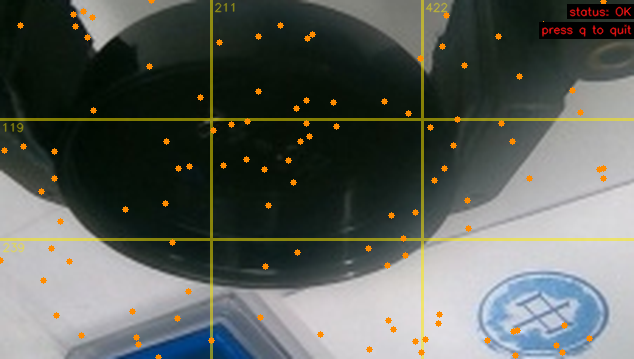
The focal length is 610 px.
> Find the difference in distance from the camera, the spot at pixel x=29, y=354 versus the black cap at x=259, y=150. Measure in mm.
166
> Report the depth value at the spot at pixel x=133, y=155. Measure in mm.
87
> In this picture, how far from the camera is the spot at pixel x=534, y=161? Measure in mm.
163
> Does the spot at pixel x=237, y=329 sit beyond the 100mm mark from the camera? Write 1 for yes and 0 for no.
1
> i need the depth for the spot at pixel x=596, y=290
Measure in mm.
184
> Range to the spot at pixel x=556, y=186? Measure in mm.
166
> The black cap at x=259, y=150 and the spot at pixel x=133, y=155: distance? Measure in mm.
18
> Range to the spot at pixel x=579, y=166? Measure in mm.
162
